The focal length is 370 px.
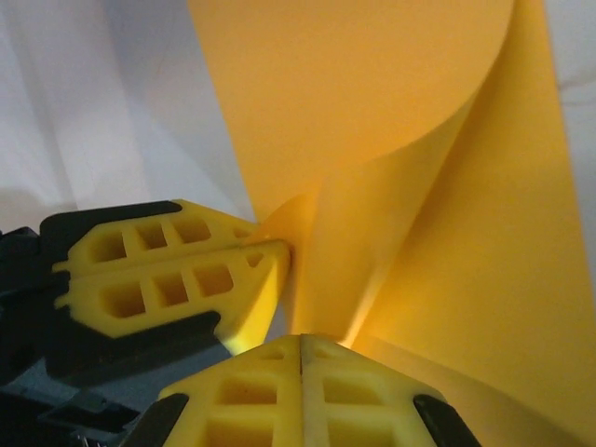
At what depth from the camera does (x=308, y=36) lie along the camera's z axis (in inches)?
3.62

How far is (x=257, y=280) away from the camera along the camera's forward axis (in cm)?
10.5

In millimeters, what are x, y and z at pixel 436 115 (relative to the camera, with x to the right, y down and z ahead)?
(27, -21, 71)

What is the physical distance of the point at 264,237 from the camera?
0.119 m

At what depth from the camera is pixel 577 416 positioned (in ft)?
0.219

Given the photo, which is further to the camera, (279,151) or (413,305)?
(279,151)

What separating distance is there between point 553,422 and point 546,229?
39 mm

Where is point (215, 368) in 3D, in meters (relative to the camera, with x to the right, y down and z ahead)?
(-0.016, 0.029, 0.073)

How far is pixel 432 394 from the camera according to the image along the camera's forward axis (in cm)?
6.4

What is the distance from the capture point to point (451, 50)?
66 mm

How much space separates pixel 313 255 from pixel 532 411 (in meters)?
0.065

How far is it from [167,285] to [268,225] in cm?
3.7

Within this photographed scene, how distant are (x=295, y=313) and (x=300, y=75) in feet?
0.253

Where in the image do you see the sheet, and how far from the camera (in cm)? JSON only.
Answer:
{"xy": [373, 102], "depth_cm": 8.2}

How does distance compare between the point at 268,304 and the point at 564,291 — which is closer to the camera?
the point at 564,291

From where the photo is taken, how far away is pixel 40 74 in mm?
488

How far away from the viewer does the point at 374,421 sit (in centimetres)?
5.8

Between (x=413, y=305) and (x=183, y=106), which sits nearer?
(x=413, y=305)
